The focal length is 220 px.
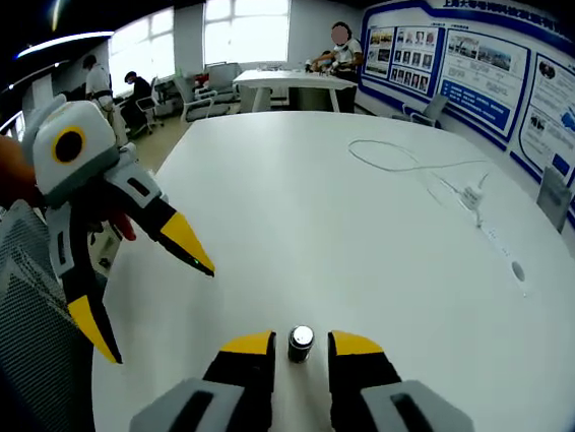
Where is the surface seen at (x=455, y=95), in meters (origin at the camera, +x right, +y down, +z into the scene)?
(1.822, -1.419, 1.552)

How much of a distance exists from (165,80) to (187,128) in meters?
1.47

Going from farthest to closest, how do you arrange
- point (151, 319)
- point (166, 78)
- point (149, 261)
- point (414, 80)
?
1. point (166, 78)
2. point (414, 80)
3. point (149, 261)
4. point (151, 319)

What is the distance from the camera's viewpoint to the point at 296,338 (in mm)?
108

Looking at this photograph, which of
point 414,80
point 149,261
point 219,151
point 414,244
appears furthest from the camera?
point 414,80

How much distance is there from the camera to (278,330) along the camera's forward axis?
16.3 cm

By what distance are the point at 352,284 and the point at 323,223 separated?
0.09 m

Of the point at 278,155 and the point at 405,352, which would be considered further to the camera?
the point at 278,155

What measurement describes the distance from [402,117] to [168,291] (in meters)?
2.65

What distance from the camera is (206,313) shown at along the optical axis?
6.76 inches

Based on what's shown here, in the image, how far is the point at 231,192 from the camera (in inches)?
12.09

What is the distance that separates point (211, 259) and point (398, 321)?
20.0 centimetres

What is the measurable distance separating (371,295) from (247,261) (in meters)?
0.13

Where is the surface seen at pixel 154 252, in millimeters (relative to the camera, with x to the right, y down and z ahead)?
(-162, 41, 222)

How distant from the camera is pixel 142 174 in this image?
5.68 inches

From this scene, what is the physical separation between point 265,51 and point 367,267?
450.9 cm

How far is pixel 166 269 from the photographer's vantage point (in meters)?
0.20

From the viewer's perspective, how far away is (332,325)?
6.48 inches

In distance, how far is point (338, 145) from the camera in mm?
444

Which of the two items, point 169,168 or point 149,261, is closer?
point 149,261

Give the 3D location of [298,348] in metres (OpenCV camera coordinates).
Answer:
(0.005, 0.077, 0.109)

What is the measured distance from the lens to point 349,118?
632mm

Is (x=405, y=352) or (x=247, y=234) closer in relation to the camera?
(x=405, y=352)
